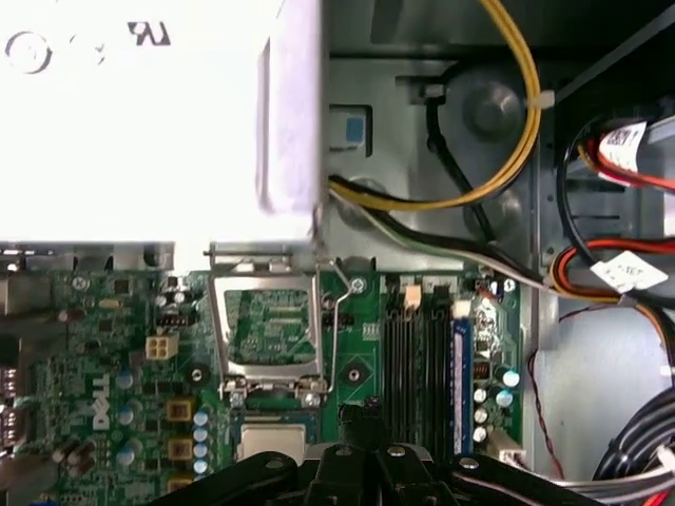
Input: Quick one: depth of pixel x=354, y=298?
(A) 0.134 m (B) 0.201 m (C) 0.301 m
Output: (B) 0.201 m
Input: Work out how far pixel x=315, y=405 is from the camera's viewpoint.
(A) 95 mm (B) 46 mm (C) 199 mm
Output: (C) 199 mm
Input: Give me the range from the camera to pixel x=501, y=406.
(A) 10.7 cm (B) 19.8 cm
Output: (B) 19.8 cm
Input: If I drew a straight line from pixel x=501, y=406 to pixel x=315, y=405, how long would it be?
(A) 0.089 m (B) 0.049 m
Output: (A) 0.089 m
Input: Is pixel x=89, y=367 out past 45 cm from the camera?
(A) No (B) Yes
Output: (A) No
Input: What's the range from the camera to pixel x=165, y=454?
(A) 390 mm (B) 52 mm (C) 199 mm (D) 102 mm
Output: (C) 199 mm
